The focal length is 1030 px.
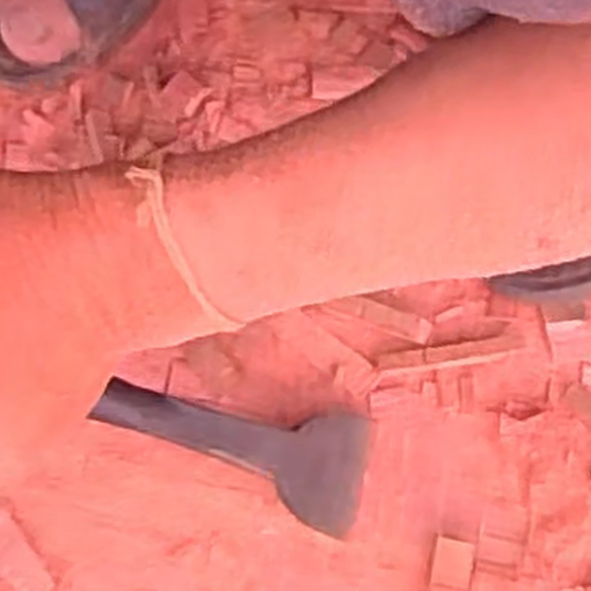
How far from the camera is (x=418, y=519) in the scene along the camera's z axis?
0.44 metres

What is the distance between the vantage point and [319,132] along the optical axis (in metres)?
0.28

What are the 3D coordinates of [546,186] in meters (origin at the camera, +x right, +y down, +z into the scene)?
(0.064, -0.028, 0.263)

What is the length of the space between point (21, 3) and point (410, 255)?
11.22 inches

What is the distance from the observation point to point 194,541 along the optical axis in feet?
1.48

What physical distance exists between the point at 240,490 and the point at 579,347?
16.4 cm

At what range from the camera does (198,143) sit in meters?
0.50

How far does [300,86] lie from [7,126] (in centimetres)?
14.0

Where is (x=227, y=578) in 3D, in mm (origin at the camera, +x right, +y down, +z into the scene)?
(-30, 123, 447)

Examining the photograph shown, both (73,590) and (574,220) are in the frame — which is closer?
(574,220)

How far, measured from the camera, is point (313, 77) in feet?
1.65

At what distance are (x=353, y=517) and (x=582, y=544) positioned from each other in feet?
0.33

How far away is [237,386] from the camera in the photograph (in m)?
0.47

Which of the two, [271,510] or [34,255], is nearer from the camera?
[34,255]

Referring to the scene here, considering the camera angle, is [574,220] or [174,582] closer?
[574,220]

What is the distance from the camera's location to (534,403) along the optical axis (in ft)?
1.48

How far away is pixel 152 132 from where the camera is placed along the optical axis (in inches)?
19.62

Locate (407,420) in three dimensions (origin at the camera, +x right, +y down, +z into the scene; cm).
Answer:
(5.0, 5.6, 45.5)

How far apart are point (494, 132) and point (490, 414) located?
21.1 cm

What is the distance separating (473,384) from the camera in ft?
1.49

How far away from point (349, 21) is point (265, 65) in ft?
0.15
